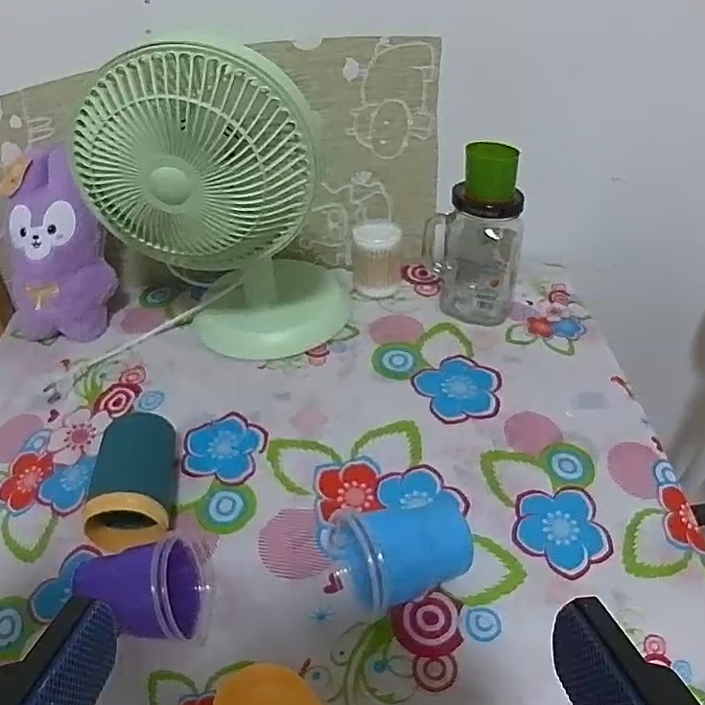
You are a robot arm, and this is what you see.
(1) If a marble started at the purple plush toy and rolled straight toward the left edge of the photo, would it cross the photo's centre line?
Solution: no
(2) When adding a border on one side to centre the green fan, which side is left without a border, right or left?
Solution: right
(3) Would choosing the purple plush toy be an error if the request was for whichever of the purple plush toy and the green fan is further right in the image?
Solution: yes
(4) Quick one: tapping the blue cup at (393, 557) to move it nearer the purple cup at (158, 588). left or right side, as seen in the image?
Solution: right
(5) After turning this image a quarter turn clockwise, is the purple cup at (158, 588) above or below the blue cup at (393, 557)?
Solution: above
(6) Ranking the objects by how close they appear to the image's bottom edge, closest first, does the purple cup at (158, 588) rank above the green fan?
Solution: yes
